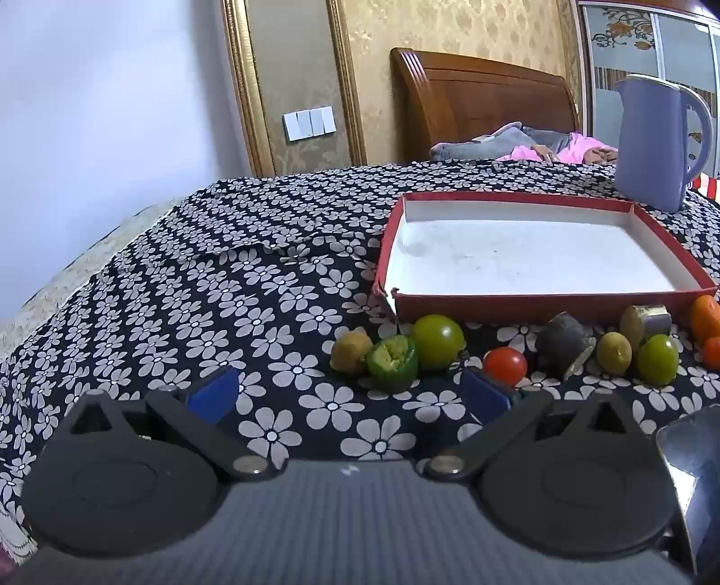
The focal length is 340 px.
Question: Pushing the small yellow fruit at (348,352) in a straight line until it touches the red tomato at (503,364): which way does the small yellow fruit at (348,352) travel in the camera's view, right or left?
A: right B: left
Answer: A

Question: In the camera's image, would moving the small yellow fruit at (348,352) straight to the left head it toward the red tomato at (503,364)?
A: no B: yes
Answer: A

